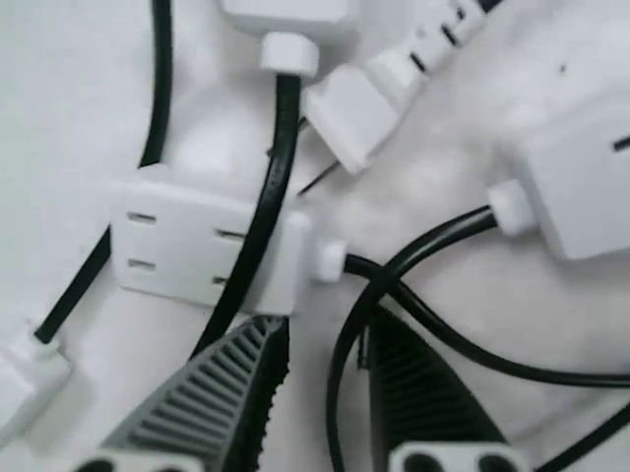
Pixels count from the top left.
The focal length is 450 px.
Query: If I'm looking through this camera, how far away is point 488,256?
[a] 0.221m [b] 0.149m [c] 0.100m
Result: [c]
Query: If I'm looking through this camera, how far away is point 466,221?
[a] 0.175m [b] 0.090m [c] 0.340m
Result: [b]
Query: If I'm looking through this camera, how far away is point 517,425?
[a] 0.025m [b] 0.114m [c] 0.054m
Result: [b]
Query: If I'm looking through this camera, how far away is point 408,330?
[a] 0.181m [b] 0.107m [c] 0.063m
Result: [b]
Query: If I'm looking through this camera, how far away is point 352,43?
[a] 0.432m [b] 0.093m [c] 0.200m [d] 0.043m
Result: [b]
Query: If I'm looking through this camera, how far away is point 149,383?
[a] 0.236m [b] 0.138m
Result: [b]
